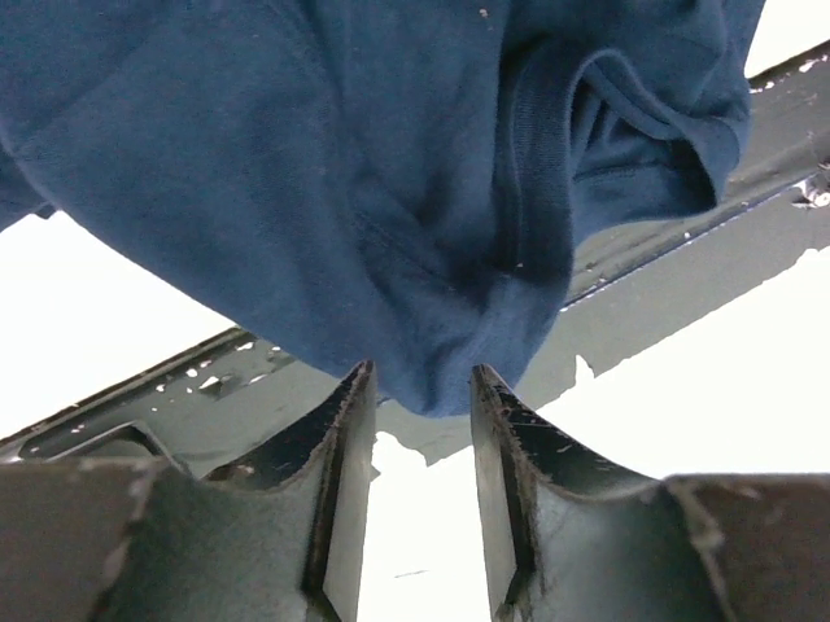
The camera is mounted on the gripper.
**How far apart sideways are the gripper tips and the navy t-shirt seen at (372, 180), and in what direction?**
Left 2 cm

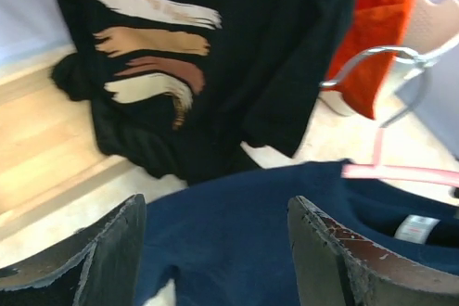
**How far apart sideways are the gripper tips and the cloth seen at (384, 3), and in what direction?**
Right 18 cm

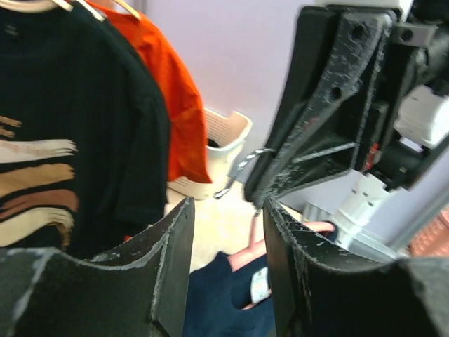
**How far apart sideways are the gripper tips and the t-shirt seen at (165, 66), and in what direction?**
Left 10 cm

